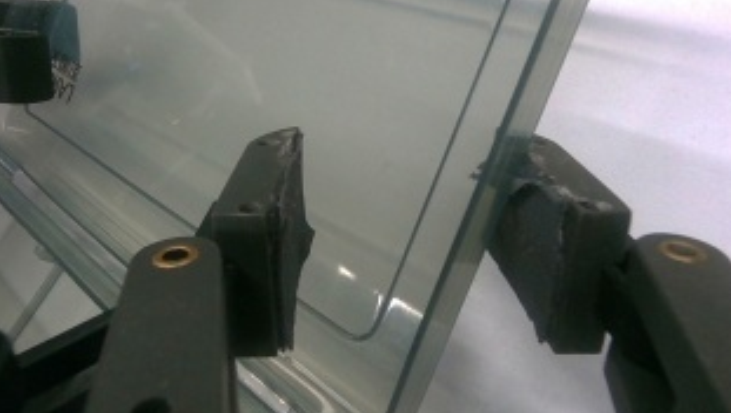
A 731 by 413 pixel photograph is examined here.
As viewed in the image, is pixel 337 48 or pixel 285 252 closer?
pixel 285 252

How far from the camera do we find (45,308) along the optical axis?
0.184m

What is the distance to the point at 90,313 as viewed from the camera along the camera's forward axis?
174 mm

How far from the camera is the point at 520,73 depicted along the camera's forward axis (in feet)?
0.428

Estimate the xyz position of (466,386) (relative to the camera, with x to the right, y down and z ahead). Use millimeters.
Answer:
(23, 41, 118)

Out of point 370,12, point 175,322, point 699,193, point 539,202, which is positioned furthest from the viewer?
point 370,12

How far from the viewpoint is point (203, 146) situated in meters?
0.180

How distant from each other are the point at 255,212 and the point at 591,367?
79mm

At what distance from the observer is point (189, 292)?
6.6cm

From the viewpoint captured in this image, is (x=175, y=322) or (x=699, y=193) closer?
(x=175, y=322)

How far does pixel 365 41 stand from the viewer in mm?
164

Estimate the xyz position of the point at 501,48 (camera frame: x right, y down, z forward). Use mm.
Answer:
(37, -43, 137)

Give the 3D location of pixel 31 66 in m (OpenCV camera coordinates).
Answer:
(-0.111, -0.047, 0.166)

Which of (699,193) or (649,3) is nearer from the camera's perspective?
(699,193)

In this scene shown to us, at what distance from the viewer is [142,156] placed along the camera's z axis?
0.192 m

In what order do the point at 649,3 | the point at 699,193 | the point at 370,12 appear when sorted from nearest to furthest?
1. the point at 699,193
2. the point at 649,3
3. the point at 370,12

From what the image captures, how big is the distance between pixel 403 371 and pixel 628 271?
6.1 centimetres

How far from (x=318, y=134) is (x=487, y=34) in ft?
0.192

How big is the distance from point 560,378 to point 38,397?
95 millimetres

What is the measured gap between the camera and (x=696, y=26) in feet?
0.413

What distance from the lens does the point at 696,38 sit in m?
0.125

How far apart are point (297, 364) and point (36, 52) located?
0.135m
